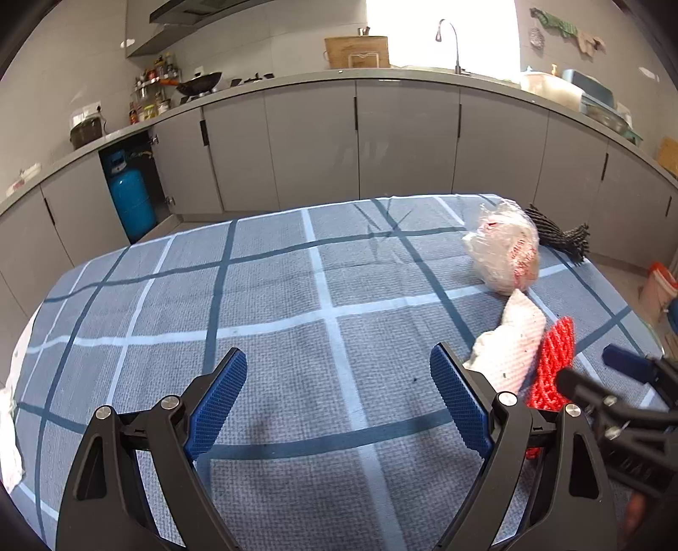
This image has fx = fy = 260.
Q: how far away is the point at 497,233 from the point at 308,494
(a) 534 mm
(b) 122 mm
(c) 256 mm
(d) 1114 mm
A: c
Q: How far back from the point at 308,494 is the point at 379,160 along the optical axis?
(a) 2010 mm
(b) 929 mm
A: b
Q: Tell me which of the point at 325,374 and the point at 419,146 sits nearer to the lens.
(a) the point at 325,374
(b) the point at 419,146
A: a
